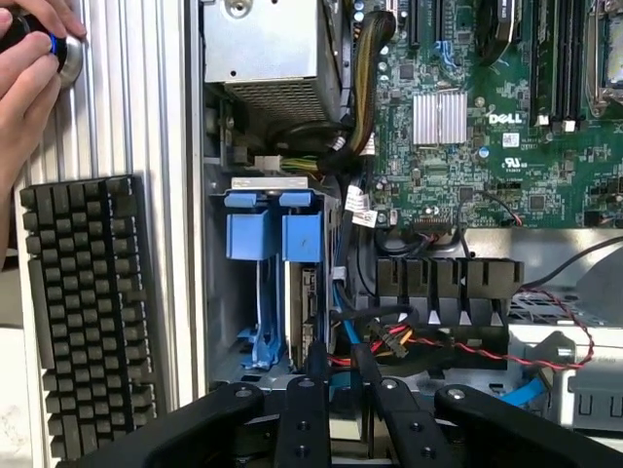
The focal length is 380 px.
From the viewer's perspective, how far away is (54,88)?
14.63 inches

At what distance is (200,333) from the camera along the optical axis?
8.51 inches

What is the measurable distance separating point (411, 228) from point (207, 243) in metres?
0.192

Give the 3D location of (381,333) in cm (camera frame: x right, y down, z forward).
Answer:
(4.6, 6.3, 25.2)

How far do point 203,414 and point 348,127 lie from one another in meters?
0.227

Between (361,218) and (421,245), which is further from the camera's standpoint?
(421,245)

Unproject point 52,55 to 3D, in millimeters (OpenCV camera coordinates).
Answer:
(-251, -177, 367)

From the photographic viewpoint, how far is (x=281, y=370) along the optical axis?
246mm

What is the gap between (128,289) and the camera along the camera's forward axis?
14.72 inches

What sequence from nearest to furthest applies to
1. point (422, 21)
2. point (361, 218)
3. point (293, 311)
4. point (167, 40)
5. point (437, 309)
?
point (293, 311), point (437, 309), point (361, 218), point (422, 21), point (167, 40)

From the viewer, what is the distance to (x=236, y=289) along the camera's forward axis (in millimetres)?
268

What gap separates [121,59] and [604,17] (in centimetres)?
44.5

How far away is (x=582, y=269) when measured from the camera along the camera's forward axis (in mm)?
327

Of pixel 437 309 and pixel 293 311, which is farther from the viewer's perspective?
pixel 437 309

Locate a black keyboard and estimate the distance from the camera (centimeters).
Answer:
[91, 313], 38.1 centimeters

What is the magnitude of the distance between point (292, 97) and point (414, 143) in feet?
0.475

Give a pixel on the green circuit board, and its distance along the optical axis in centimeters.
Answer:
(501,119), 32.5 centimeters

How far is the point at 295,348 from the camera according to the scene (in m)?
0.226

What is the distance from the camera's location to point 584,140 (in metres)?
0.317
